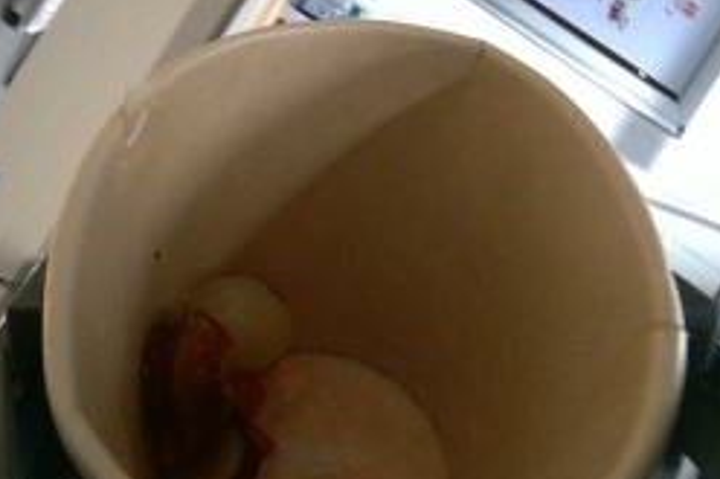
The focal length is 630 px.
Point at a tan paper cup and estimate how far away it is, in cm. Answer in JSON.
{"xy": [352, 161], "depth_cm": 12.7}
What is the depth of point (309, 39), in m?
0.097
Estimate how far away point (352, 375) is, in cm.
16.2
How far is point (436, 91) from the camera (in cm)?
10.5
